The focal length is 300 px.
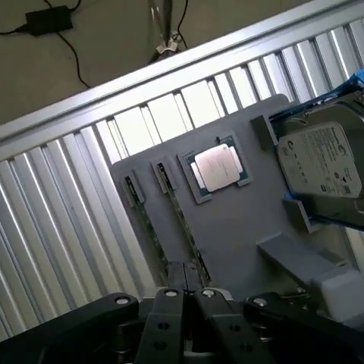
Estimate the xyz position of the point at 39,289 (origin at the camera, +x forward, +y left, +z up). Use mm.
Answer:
(323, 162, -123)

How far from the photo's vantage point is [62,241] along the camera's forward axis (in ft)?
1.060

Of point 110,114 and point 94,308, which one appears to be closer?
point 94,308

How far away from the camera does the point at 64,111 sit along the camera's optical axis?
0.316 meters

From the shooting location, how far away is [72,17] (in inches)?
43.53

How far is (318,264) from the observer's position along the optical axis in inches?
9.26

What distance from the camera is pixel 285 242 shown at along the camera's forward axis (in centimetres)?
31.3

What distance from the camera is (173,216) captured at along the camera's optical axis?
32.7 centimetres

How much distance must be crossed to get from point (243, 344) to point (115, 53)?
1.209 meters

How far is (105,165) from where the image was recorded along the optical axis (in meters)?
0.324

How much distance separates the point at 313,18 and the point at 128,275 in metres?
0.350

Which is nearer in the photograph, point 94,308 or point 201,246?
point 94,308

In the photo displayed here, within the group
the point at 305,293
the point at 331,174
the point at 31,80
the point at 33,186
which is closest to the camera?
the point at 331,174

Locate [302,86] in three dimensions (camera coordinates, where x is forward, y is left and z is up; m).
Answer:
(0.340, -0.133, 0.106)

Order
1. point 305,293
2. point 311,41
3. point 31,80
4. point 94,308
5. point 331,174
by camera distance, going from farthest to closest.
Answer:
point 31,80 > point 311,41 > point 305,293 > point 331,174 > point 94,308

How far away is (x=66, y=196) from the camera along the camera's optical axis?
1.063 feet

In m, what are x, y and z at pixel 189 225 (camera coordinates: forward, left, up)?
(0.328, -0.007, -0.048)

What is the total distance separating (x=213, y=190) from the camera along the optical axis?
316mm

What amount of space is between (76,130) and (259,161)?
7.95 inches

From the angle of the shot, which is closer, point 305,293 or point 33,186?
point 305,293

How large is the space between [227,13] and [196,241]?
3.601ft

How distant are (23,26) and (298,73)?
44.60 inches
